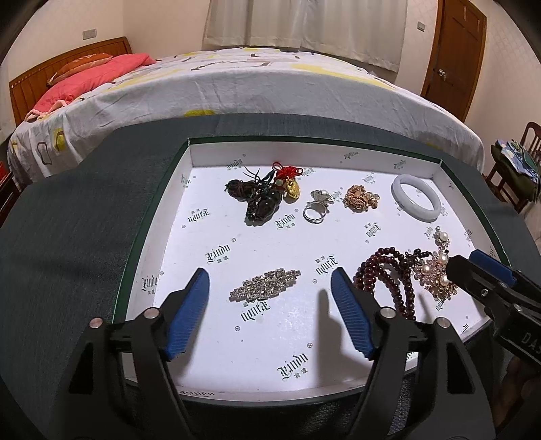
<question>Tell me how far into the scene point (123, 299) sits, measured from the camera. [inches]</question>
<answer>3.4 inches</answer>
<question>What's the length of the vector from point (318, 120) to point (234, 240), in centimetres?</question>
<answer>31.4 centimetres</answer>
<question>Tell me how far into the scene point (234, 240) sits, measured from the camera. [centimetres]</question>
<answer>15.2 centimetres</answer>
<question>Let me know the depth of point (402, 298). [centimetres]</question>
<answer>12.3 centimetres</answer>
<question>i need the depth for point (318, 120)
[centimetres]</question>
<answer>36.1 centimetres</answer>
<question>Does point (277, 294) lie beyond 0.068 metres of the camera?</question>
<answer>yes</answer>
